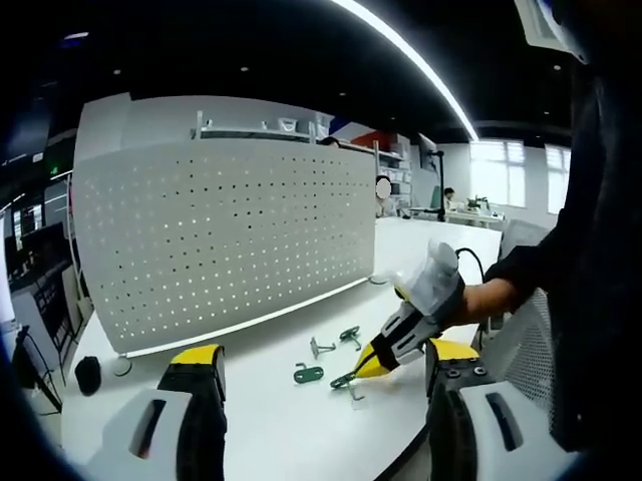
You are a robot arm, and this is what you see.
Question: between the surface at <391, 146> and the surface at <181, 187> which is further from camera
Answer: the surface at <391, 146>

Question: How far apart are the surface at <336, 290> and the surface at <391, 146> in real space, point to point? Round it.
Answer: roughly 517 cm

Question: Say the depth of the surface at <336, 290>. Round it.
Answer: roughly 57 cm

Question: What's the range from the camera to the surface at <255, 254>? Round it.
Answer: roughly 40 cm

